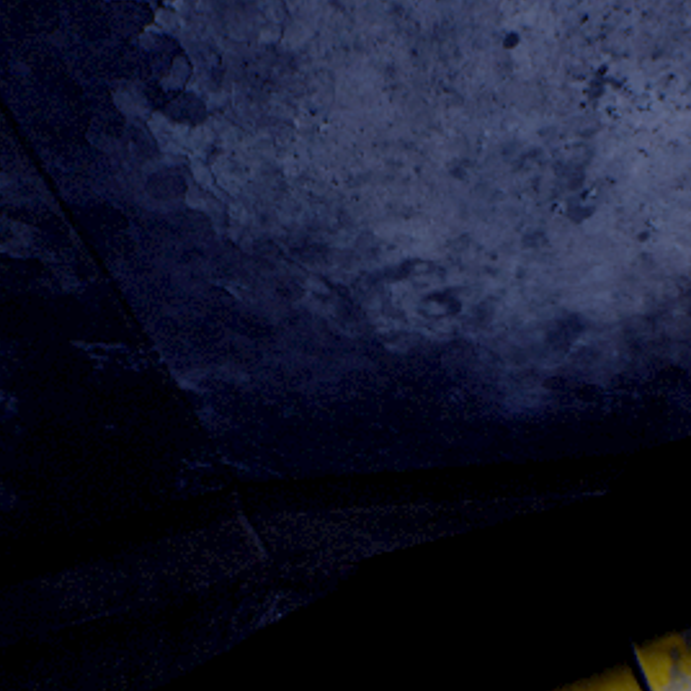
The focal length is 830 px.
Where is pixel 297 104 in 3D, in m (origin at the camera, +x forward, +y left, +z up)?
(1.29, 0.07, 0.34)

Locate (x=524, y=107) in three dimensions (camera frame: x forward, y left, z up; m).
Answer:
(1.26, -0.27, 0.34)

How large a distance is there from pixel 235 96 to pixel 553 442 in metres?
1.03

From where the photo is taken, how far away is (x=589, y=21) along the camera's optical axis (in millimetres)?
1168

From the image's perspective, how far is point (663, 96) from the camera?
123cm

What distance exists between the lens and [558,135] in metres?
1.29

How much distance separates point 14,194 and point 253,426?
71cm

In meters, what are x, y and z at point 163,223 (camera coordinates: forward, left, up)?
(1.48, 0.31, 0.19)

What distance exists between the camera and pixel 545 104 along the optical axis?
1.26 m

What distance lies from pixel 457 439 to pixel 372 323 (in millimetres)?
415

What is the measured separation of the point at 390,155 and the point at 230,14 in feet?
0.99

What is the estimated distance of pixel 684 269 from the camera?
1459mm

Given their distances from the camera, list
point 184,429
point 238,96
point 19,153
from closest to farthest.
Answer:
point 238,96, point 19,153, point 184,429

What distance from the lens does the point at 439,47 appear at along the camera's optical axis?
1212mm

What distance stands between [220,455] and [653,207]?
112 cm

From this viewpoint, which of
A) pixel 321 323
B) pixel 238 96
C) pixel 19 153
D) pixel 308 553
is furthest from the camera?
pixel 308 553

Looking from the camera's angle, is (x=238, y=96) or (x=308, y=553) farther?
(x=308, y=553)

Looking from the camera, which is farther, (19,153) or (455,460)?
(455,460)

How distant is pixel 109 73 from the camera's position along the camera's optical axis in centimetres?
128

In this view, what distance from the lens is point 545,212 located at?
1.40 metres

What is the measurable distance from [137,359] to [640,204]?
1006 millimetres

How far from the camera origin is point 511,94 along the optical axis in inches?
49.3

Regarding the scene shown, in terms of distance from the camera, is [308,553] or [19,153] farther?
[308,553]
